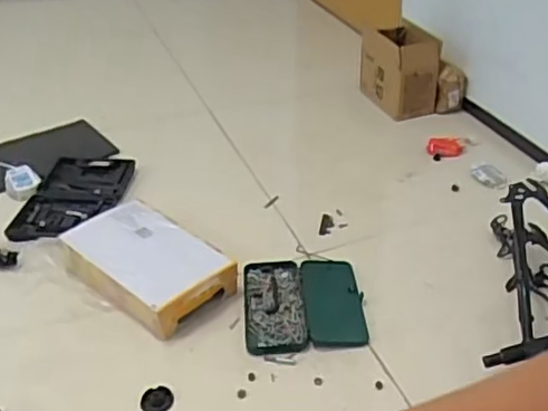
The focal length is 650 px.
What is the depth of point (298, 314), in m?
1.364
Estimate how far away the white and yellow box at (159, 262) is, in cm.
138.2
